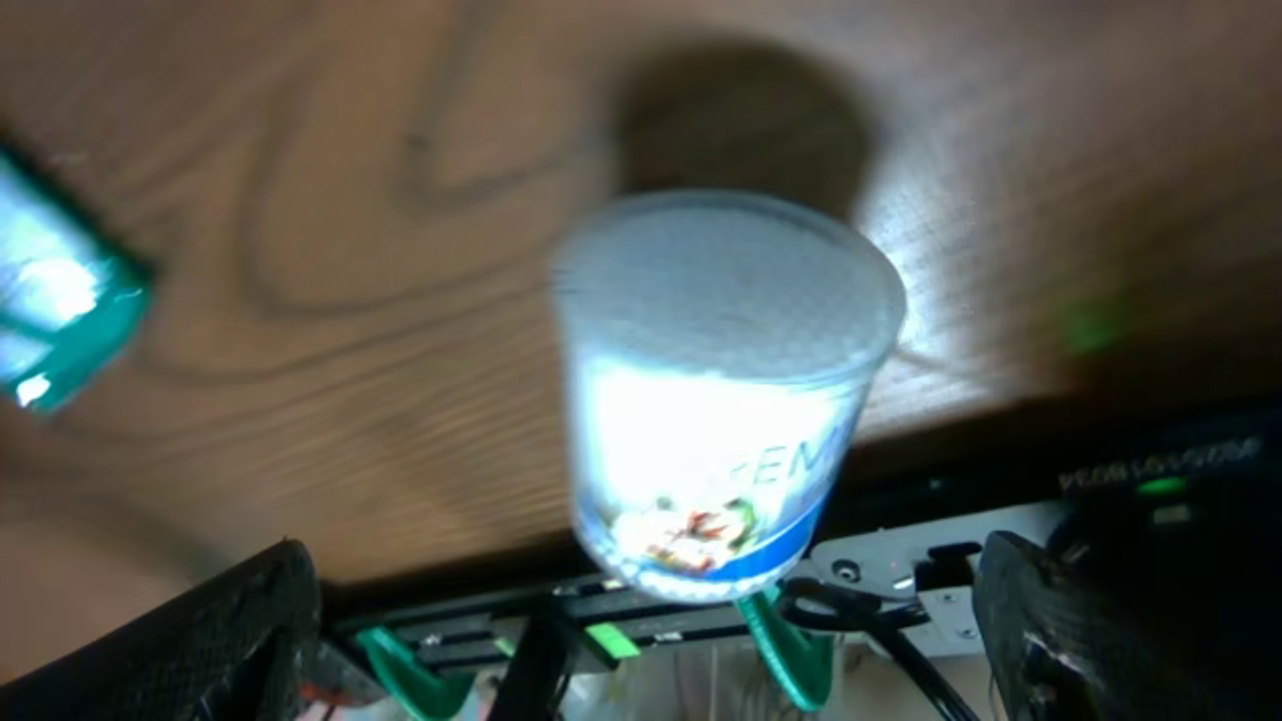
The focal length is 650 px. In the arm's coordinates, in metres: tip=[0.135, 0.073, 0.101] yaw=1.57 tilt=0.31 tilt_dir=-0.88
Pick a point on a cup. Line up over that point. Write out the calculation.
Cup: pixel (714, 381)
Where the gripper would land: (688, 410)
Gap right in the image ≈ 0.004 m
Gap up in the image ≈ 0.007 m
Image right, in the arm's axes = (cos(yaw), sin(yaw)) = (cos(1.57), sin(1.57)) = (0.001, 1.000)
Image up, in the arm's axes = (-sin(yaw), cos(yaw)) = (-1.000, 0.001)
Move = gap right * image right + gap up * image up = 0.004 * (0.001, 1.000) + 0.007 * (-1.000, 0.001) = (-0.007, 0.004) m
Goal = tip + move = (0.135, 0.073) + (-0.007, 0.004) = (0.128, 0.077) m
Length of the move = sqrt((-0.007)^2 + 0.004^2) = 0.008 m
Lined up already (within 0.02 m)? 0.008 < 0.02, so yes
